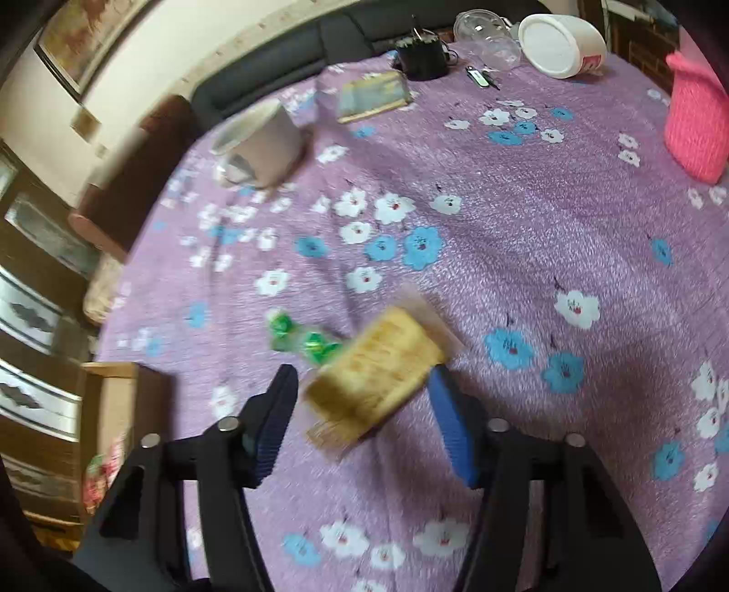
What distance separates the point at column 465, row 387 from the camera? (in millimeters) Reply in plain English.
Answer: From where the picture was taken, the point at column 465, row 387 is about 118mm away.
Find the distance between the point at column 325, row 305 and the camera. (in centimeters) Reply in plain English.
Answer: The point at column 325, row 305 sits 16.2cm from the camera.
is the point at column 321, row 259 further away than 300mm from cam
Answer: no
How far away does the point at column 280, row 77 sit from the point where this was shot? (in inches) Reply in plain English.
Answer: The point at column 280, row 77 has a depth from the camera of 36.1in.
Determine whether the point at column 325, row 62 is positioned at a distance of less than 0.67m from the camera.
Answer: no
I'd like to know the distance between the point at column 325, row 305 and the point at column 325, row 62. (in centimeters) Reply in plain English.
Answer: The Euclidean distance from the point at column 325, row 305 to the point at column 325, row 62 measures 123.0cm.
